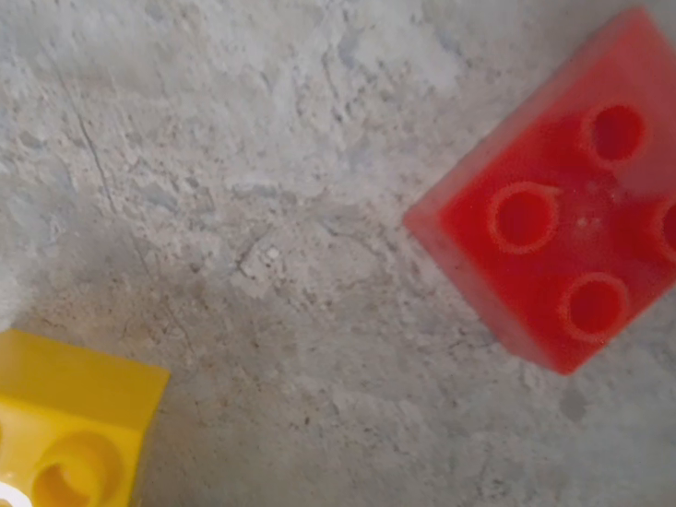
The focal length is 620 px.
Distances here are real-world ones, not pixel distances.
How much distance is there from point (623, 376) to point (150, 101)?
0.320ft

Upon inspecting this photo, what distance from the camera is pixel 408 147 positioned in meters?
0.116

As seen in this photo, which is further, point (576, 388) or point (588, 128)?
point (576, 388)

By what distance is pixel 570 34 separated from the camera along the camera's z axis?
0.392 ft

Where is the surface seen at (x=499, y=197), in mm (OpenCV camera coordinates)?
(22, -7, 97)

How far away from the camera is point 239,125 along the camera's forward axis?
111 mm

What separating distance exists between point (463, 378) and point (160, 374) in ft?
0.183

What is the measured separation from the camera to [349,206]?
0.377 ft

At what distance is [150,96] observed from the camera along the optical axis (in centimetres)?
10.8

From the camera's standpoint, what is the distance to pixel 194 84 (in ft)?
0.358

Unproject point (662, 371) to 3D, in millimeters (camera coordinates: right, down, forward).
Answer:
(57, 21, 126)

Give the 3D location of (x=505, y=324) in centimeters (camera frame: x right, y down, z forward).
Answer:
(2.6, 1.1, 10.7)

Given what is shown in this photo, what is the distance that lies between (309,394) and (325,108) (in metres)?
0.048

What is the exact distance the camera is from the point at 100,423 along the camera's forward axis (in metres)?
0.076

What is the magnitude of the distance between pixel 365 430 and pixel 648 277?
5.1 cm

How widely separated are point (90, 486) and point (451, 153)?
80 millimetres

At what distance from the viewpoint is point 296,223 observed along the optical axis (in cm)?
11.3

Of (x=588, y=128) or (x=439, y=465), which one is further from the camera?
(x=439, y=465)

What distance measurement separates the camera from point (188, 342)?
0.111m

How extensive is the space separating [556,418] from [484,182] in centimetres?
4.9
